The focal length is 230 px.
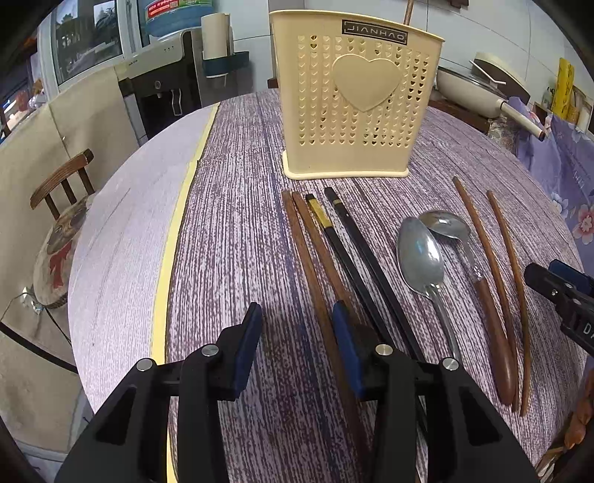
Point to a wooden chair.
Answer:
(62, 185)

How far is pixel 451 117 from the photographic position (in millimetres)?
401

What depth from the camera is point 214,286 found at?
13.8 centimetres

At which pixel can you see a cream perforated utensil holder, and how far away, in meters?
[356, 100], 0.147 meters

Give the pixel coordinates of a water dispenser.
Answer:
(163, 86)

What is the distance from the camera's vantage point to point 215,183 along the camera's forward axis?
0.208 m

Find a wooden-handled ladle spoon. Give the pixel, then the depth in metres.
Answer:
(445, 226), 0.155 metres

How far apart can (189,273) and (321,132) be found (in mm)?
152

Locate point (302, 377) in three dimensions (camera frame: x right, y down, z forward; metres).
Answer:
(0.002, 0.066, 0.104)

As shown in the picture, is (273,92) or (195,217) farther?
(273,92)

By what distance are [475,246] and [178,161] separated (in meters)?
0.338

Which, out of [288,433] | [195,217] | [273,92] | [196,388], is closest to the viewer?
[196,388]

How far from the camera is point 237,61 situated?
53.6 centimetres

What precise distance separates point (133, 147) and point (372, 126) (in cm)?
93.7

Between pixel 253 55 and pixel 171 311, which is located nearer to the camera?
pixel 171 311

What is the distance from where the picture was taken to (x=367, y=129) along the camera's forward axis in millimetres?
171

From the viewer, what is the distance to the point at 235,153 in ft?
0.788

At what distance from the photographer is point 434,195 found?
0.193 m

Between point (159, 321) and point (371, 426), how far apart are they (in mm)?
138

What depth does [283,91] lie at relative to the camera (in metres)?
0.143

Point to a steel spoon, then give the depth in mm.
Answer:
[421,256], 129 mm

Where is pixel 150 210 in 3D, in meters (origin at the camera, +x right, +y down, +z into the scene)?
(-0.146, -0.038, 0.189)
